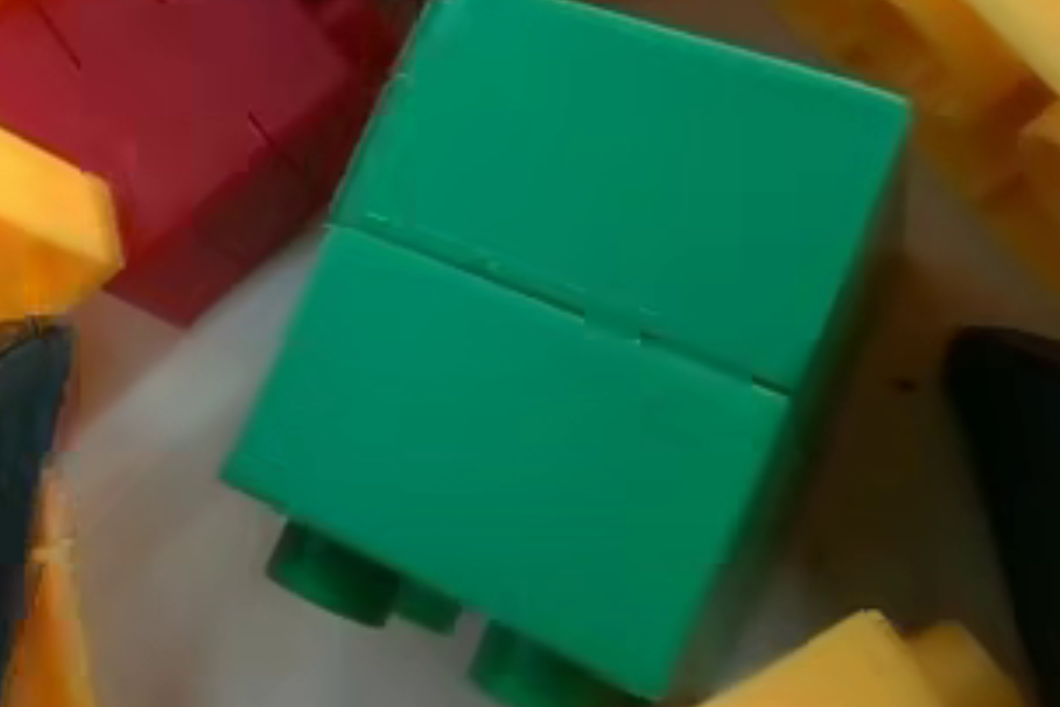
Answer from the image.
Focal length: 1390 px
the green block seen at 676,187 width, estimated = 0.018 metres.
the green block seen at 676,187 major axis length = 0.032 metres.
